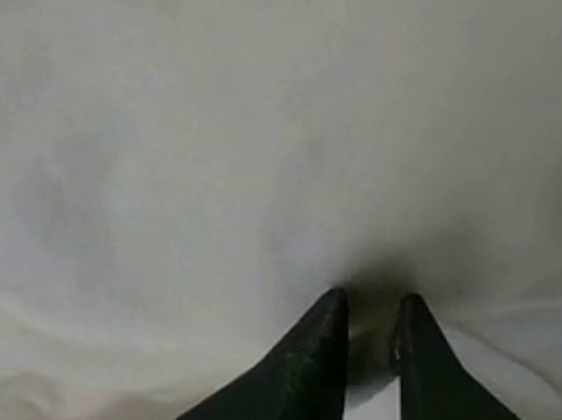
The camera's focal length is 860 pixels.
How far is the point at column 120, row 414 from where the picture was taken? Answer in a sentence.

It's about 8.0 inches away.

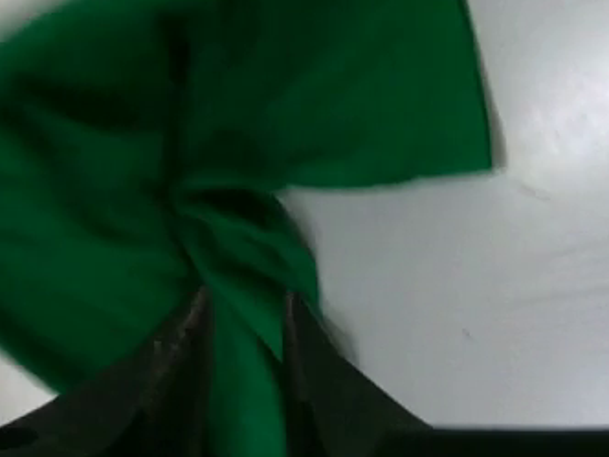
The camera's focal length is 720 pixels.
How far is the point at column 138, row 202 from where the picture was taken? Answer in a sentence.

It's about 14.8 inches away.

